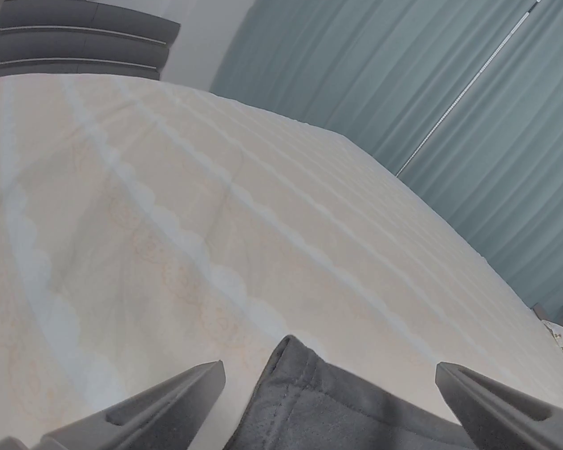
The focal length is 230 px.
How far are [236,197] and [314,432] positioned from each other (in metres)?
0.165

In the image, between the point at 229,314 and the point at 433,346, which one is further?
the point at 433,346

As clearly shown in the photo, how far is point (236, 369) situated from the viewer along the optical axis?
0.278ft

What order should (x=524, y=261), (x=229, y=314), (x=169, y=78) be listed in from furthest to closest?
(x=169, y=78) → (x=524, y=261) → (x=229, y=314)

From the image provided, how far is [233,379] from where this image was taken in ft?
0.266

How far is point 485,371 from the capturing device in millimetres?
147

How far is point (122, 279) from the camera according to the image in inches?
3.71

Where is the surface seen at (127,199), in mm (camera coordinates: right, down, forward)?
(-94, -17, 133)

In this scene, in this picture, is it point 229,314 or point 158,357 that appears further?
point 229,314

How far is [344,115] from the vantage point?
52.12 inches

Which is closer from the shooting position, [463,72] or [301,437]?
[301,437]

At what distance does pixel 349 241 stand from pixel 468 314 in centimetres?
21.2

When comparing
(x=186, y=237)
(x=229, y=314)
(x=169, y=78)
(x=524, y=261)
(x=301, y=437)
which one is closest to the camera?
(x=301, y=437)

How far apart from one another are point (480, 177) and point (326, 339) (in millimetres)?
1381

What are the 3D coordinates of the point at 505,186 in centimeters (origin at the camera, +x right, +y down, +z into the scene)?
(118.6, -25.7, 88.3)

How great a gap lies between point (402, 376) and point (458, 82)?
146.6 cm

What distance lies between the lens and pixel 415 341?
5.64 inches

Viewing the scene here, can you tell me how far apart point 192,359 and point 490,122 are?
1.497 m

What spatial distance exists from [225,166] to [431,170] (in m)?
1.270

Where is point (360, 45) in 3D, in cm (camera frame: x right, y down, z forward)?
(41.4, -110.4, 116.2)

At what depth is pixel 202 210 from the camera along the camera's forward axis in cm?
15.7

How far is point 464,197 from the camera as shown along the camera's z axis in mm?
1029

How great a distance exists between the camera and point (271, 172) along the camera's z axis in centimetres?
26.3
